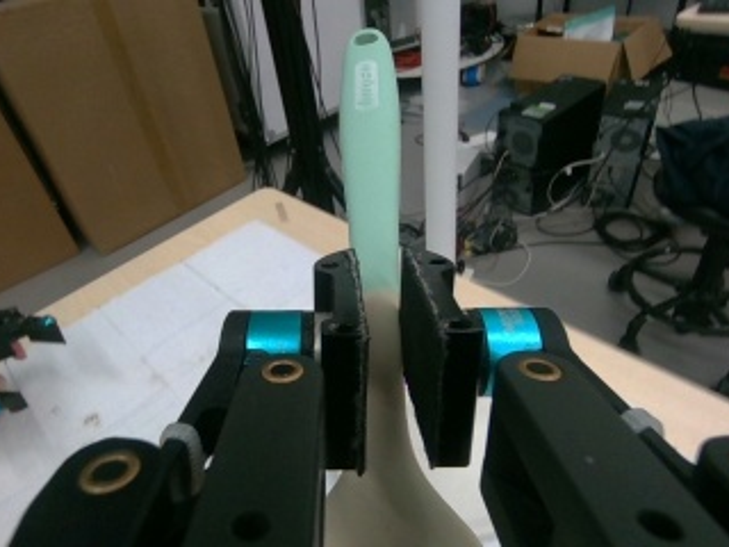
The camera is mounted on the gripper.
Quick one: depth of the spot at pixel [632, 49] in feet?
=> 7.3 ft.
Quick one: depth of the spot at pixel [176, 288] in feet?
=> 2.1 ft.
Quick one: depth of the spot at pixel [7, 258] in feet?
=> 5.7 ft.
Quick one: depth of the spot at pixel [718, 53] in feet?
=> 7.7 ft.
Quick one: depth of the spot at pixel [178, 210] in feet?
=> 6.9 ft.
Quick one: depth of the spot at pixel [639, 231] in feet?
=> 5.6 ft.
